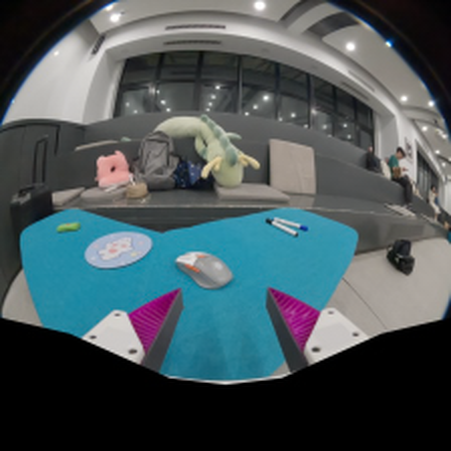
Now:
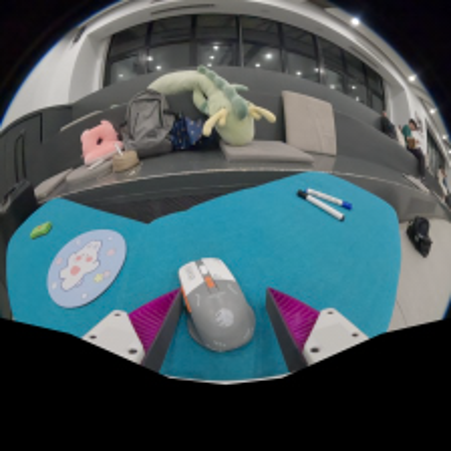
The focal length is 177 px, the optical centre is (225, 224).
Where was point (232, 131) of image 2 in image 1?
[224, 175]
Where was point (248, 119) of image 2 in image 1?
[238, 166]
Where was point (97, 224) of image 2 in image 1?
[124, 229]
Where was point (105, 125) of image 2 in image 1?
[119, 156]
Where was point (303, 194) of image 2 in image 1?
[269, 220]
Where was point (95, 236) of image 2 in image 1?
[125, 235]
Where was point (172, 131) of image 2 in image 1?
[176, 171]
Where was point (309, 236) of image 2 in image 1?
[267, 242]
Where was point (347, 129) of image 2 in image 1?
[327, 170]
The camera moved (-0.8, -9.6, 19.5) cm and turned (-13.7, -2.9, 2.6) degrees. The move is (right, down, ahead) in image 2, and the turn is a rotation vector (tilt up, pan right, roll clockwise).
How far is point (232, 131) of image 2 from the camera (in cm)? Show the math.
Same point in image 1: (224, 175)
Lens distortion: too large to triangulate
Depth: about 82.1 cm
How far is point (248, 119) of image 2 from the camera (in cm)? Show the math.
Same point in image 1: (238, 166)
Lens distortion: too large to triangulate
Depth: about 80.2 cm
